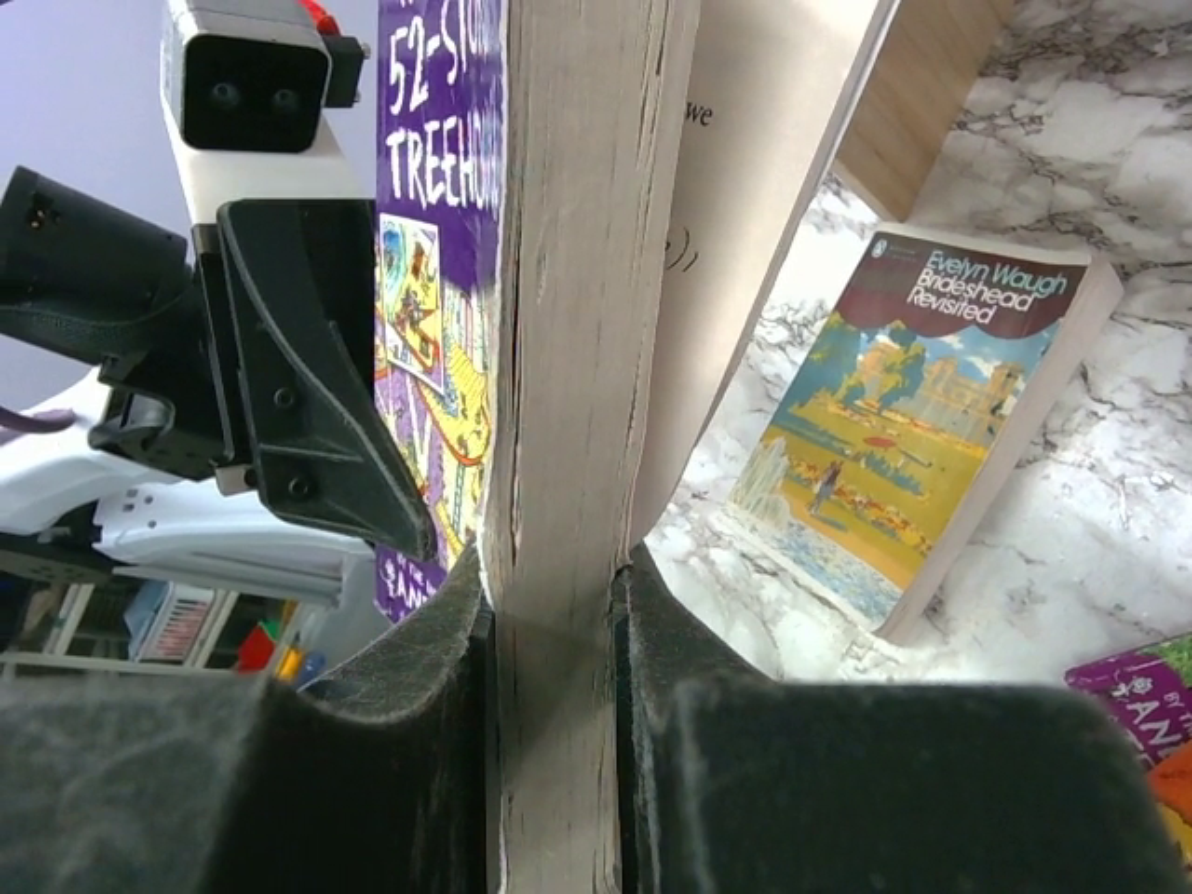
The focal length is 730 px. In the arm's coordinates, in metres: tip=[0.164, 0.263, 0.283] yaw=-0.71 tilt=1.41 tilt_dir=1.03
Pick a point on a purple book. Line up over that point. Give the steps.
Purple book: pixel (440, 66)
Where the gripper would land: (1031, 686)
Offset right in the image ~ 0.024 m, ignoring height (the point only appears left of the landing spot because of the viewpoint)
Offset up in the image ~ 0.073 m
Image right, in the arm's axes = (cos(yaw), sin(yaw)) = (cos(-0.71), sin(-0.71)) = (0.758, -0.652)
Image up, in the arm's axes = (-sin(yaw), cos(yaw)) = (0.652, 0.758)
Move = offset right * image right + offset up * image up = 0.024 * (0.758, -0.652) + 0.073 * (0.652, 0.758) = (0.066, 0.040) m
New position = tip + move = (0.164, 0.263) + (0.066, 0.040) = (0.230, 0.303) m
Distance to move = sqrt(0.066**2 + 0.040**2) = 0.077 m
Lined up before moving (within 0.02 m)? 0.077 >= 0.02, so no
